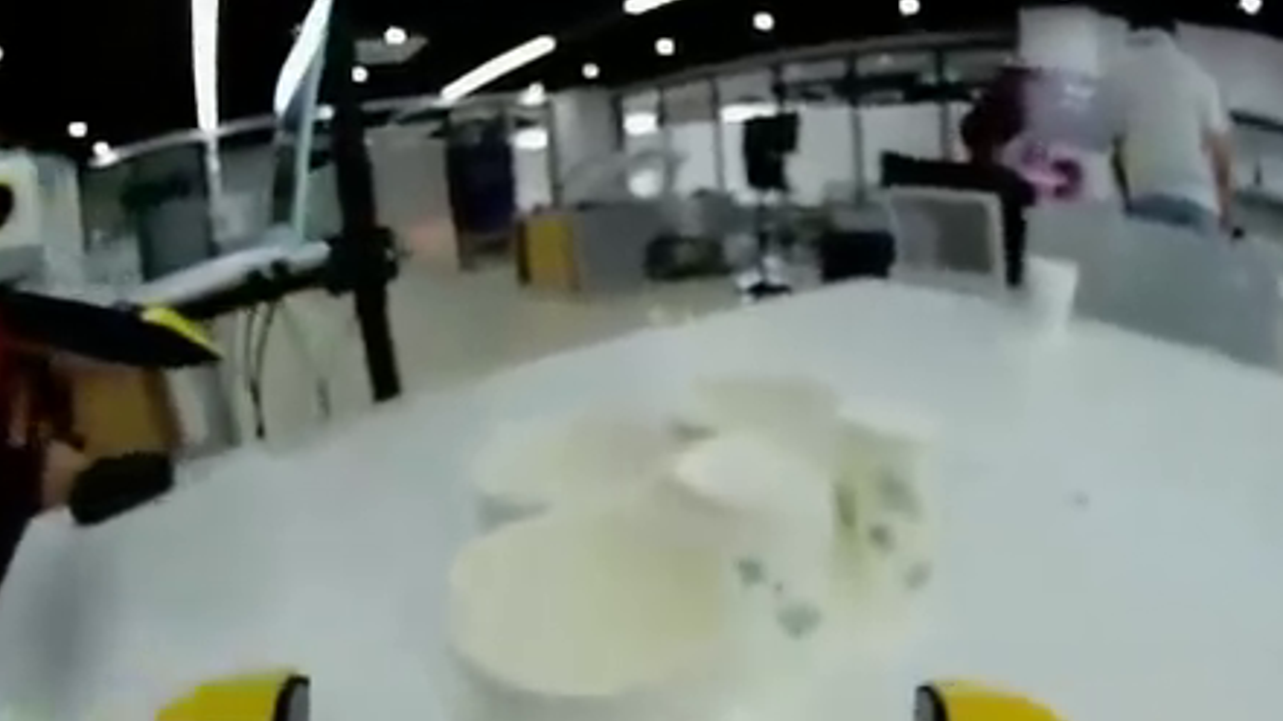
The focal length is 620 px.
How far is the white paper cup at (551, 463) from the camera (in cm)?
22.5
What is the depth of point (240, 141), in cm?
477.1
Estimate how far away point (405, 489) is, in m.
0.38
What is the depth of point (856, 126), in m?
4.69
